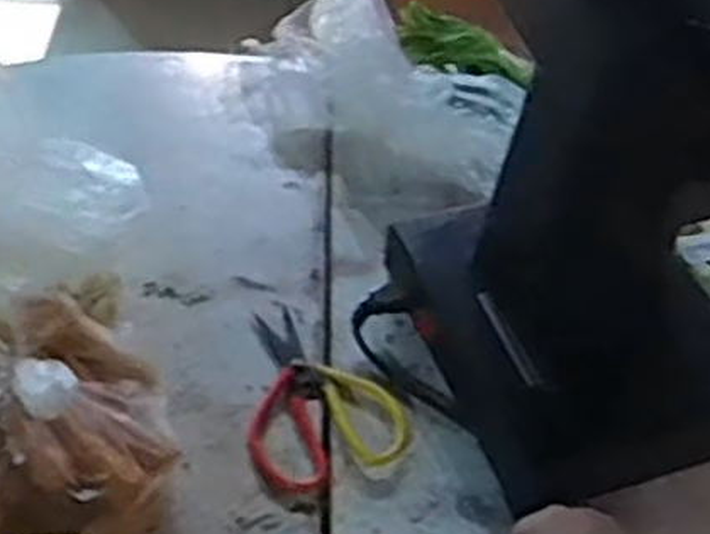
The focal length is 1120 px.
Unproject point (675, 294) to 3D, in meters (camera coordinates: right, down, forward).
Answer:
(0.230, 0.019, 0.797)

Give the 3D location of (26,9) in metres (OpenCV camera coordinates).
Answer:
(-0.802, -0.629, 2.729)

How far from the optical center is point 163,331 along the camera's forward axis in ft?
2.934

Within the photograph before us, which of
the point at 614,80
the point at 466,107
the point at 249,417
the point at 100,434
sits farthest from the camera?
the point at 466,107

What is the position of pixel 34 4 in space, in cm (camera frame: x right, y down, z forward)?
(-78.8, -64.7, 275.1)

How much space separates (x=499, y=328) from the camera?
815 millimetres

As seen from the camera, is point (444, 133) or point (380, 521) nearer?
point (380, 521)

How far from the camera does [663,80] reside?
1.974 feet

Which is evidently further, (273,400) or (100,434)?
(273,400)

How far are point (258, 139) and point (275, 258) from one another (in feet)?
0.553

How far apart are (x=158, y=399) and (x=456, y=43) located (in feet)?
1.753

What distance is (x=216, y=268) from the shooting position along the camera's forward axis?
94.9 cm

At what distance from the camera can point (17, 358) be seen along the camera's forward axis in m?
0.750

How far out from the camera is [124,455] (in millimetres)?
739

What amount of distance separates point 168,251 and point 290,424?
0.216 metres

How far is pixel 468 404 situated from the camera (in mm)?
832

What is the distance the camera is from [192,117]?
3.567ft

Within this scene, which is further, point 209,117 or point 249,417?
point 209,117

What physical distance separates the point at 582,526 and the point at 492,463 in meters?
0.136

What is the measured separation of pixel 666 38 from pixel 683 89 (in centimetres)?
2.9

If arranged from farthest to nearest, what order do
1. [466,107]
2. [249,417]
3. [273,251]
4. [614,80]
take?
[466,107] → [273,251] → [249,417] → [614,80]

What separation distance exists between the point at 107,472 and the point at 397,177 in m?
0.431

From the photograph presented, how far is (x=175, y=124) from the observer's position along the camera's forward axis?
1.075 meters
